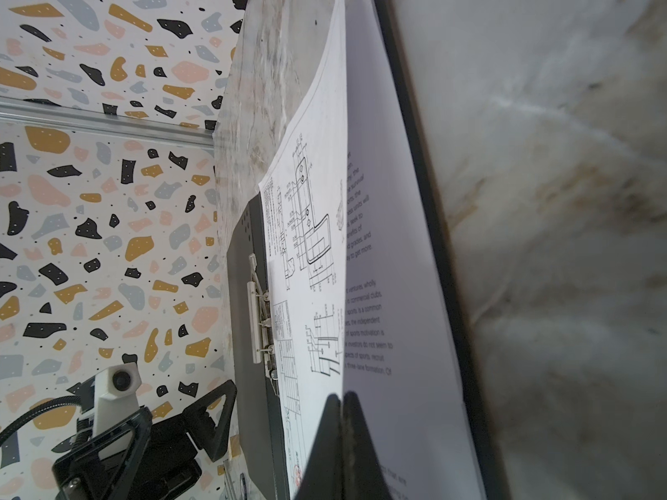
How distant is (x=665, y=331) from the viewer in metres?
0.055

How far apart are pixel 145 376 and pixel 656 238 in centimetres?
77.8

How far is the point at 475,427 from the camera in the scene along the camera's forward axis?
3.61 inches

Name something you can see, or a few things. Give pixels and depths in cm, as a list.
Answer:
- printed text sheet [381,303]: 13.1 cm

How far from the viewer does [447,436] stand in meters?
0.100

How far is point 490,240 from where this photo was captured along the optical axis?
8.6 centimetres

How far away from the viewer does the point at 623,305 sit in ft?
0.197

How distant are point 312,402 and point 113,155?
2.279 feet

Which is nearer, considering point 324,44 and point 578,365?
point 578,365

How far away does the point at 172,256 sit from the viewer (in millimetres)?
662

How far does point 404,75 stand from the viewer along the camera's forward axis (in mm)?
115

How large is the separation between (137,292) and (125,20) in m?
0.470

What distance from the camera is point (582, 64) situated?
6.5cm

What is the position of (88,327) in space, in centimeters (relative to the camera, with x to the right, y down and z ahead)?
(-49.6, 14.7, 58.5)

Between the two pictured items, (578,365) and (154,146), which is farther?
(154,146)

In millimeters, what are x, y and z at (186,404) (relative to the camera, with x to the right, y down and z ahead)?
(-331, 327, 647)

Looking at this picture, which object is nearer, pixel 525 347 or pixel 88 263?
pixel 525 347

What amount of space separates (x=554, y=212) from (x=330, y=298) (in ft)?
0.412
